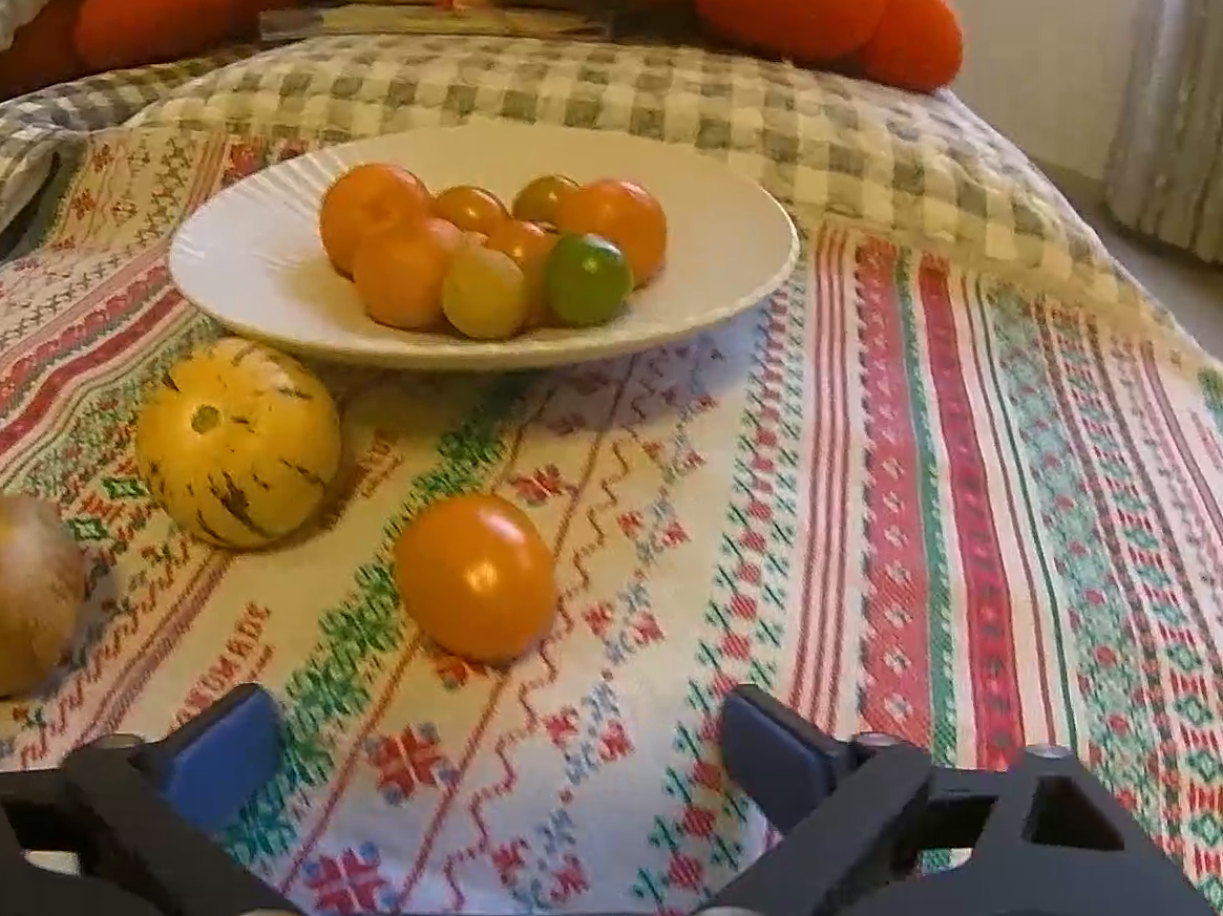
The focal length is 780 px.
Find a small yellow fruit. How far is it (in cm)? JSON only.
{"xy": [237, 434], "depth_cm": 17.1}
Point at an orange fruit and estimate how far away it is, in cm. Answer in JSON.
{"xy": [470, 561], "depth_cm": 15.5}
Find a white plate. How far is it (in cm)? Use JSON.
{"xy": [249, 259], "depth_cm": 25.2}
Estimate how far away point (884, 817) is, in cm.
6.7
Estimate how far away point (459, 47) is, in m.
0.38
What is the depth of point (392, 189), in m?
0.25
